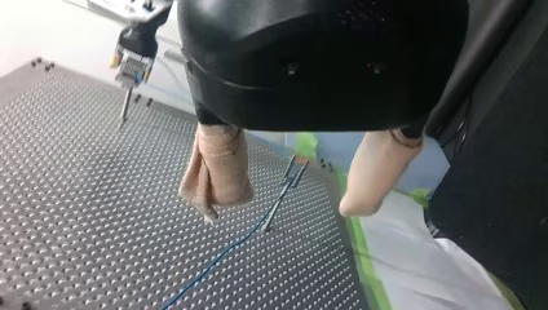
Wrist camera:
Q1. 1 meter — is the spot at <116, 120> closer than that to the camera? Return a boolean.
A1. True

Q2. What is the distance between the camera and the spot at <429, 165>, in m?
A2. About 1.402 meters

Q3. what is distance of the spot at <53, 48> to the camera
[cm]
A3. About 114.6 centimeters

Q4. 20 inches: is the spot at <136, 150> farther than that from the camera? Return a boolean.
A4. True

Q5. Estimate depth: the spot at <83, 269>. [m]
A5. About 0.532 meters

